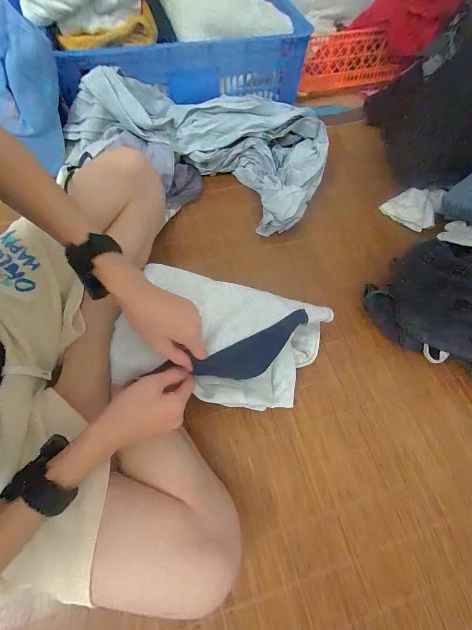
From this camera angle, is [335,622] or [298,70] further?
[298,70]

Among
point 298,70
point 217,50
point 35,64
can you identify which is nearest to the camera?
point 35,64

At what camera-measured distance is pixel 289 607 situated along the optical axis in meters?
0.34

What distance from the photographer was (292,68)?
0.63m

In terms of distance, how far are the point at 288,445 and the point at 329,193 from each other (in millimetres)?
603

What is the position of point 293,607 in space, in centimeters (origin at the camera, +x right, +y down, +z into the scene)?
(8.2, 41.7, 34.6)

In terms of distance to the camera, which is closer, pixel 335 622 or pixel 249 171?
pixel 335 622

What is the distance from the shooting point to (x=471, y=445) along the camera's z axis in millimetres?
404

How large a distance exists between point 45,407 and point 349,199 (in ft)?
2.52

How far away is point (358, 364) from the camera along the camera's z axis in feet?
1.54

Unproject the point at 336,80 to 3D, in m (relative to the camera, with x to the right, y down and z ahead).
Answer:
(0.317, -0.740, 0.766)

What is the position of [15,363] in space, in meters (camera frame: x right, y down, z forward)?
(-0.313, 0.069, 0.343)

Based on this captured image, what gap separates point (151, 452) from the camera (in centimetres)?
35.5

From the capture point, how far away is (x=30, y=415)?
339 millimetres

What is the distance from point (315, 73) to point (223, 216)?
0.60 m

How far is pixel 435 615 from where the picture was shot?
34.9 cm

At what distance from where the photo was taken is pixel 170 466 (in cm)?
34.8

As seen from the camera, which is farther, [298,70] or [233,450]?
[298,70]

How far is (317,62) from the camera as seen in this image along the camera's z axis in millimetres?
721

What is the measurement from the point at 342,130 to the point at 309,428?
0.81 m

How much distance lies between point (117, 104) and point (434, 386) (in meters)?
0.84

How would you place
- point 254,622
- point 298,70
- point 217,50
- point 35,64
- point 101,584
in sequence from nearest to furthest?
point 101,584, point 254,622, point 35,64, point 217,50, point 298,70

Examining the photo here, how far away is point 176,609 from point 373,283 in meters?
0.60
